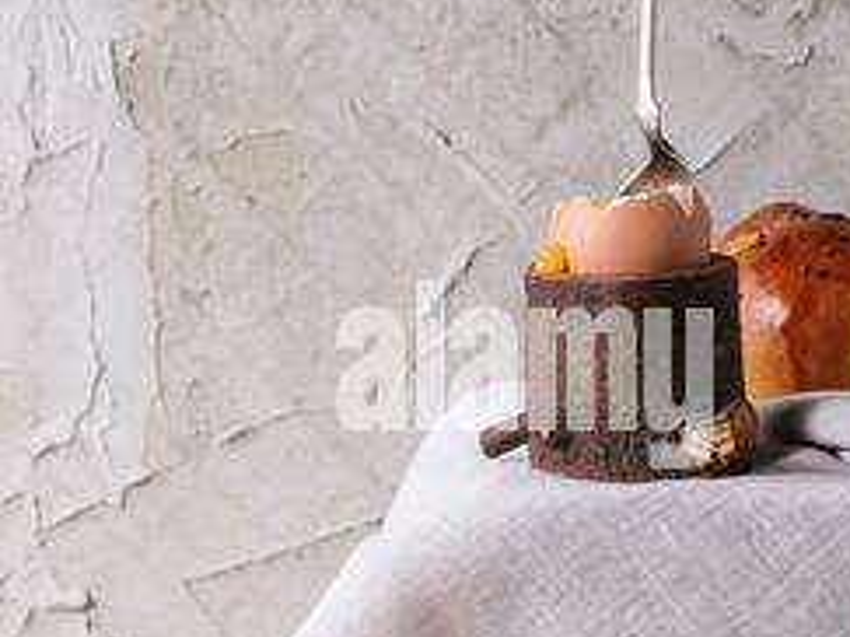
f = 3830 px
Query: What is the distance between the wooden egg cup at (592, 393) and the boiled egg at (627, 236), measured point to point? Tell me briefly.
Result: Best guess: 1.7 inches.
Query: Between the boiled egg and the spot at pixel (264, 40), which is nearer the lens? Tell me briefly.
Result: Looks like the boiled egg.
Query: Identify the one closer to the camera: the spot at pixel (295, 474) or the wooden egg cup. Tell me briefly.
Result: Pretty sure it's the wooden egg cup.
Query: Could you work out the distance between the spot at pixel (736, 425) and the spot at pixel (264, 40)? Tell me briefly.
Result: About 13.0 inches apart.
